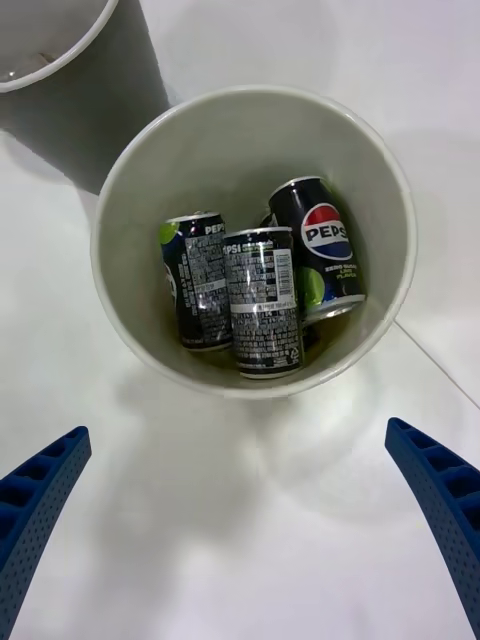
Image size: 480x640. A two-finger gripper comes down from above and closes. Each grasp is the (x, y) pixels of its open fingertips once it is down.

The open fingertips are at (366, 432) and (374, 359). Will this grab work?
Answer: No

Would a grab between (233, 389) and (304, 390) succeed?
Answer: No

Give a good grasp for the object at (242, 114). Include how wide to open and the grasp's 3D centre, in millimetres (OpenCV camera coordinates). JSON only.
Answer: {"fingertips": [[267, 426], [270, 354]], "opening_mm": 47, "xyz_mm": [22, 44, 261]}

